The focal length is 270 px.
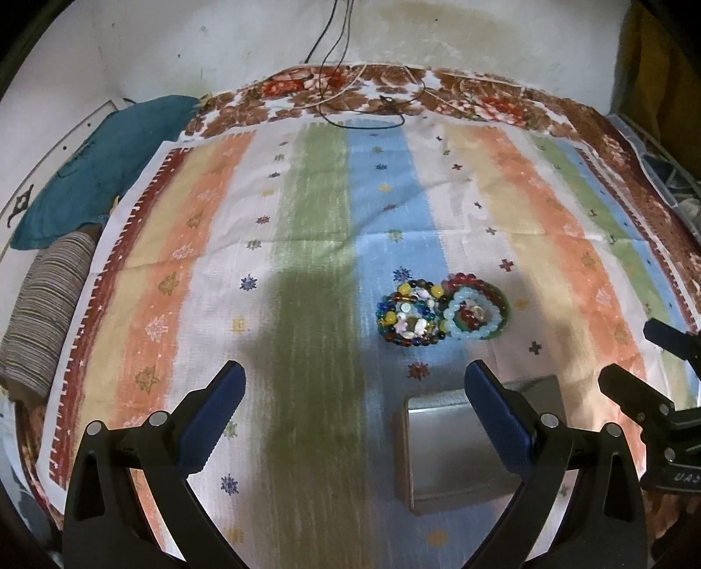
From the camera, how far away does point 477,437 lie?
20.9 cm

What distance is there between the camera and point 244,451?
8.02 inches

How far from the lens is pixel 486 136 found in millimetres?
524

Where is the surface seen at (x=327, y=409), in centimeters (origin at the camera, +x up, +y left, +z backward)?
(-11.2, 2.6, -23.1)

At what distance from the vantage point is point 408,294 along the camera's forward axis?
30.1 centimetres

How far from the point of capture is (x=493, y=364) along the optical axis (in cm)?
25.3

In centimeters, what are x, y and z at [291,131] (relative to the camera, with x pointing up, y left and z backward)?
(36.3, 14.7, -53.2)

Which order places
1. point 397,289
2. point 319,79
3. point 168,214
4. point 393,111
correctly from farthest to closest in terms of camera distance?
1. point 319,79
2. point 393,111
3. point 168,214
4. point 397,289

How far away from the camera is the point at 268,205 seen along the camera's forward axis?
39.3cm

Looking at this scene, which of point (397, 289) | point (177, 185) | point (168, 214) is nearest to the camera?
point (397, 289)

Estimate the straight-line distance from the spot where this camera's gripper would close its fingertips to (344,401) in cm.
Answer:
12.8

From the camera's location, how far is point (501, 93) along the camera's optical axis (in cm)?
62.2

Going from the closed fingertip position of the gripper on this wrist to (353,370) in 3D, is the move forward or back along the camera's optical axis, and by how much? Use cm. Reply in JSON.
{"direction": "forward", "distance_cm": 12.4}

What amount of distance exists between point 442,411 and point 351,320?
0.13 meters

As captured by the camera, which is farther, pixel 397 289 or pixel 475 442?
pixel 397 289

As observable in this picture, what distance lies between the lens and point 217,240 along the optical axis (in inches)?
14.00

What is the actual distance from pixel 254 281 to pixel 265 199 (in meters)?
0.16

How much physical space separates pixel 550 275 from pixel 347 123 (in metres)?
0.53

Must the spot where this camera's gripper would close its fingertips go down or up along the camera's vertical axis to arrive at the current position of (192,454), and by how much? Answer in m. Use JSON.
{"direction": "down", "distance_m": 0.017}

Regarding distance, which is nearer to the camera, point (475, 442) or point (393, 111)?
point (475, 442)

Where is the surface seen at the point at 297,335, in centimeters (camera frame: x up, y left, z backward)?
(-4.9, 6.1, -27.6)

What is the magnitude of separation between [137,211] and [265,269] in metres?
0.40

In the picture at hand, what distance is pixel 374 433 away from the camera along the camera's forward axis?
220 mm

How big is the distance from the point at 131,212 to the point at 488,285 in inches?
26.81

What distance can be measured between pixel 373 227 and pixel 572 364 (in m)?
0.32

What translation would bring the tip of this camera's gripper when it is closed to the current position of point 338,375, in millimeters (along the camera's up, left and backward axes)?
(-50, 16, -121)

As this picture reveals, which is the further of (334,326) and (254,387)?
(334,326)
